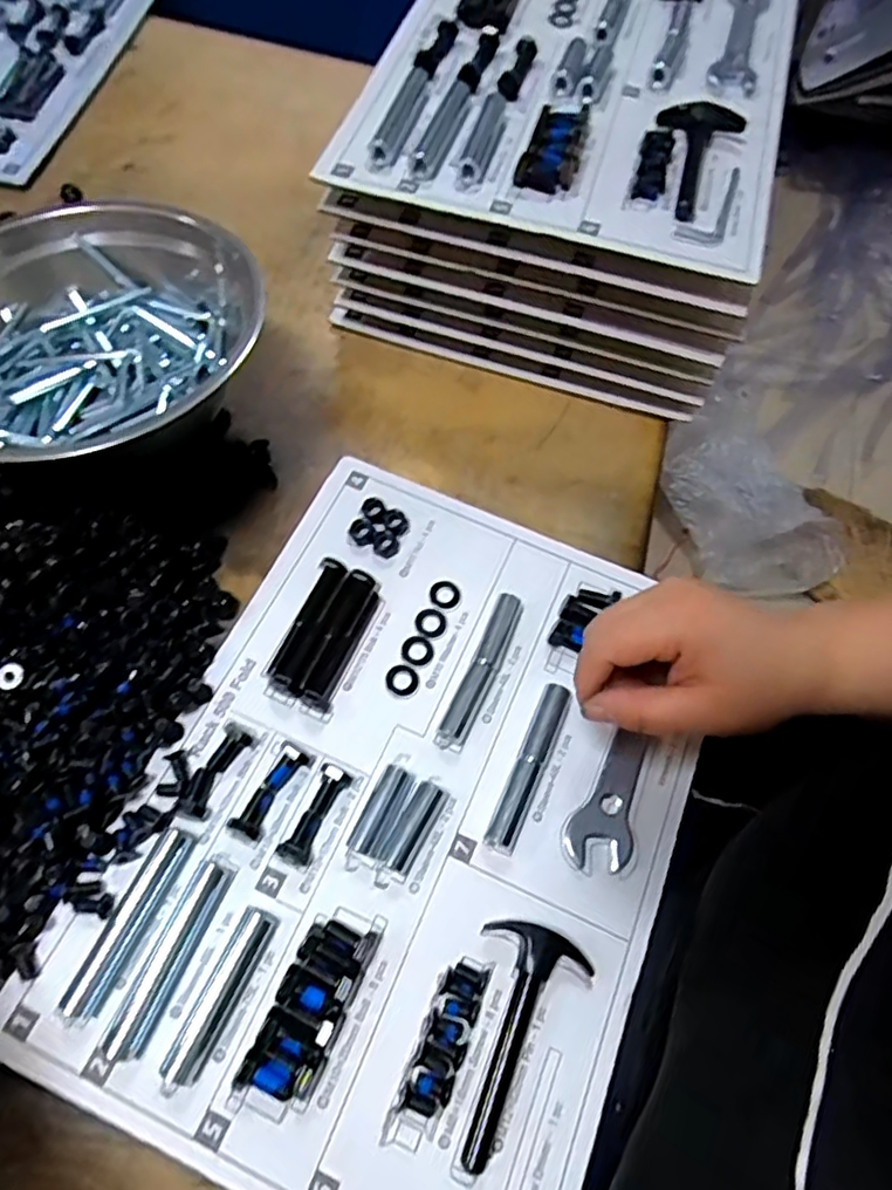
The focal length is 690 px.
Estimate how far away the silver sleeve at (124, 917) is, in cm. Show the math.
Edge pixels: (183, 832), (71, 1019)
True size ≈ 10.7 cm
Apparent size = √((183 − 71)² + (1019 − 832)²) = 218 px
Distance = focal length × true size / apparent size = 690 × 10.7 / 218 = 33.9 cm
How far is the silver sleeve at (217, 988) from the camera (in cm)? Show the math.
Edge pixels: (265, 912), (168, 1091)
True size ≈ 9.8 cm
Apparent size = √((265 − 168)² + (1091 − 912)²) = 204 px
Distance = focal length × true size / apparent size = 690 × 9.8 / 204 = 33.1 cm
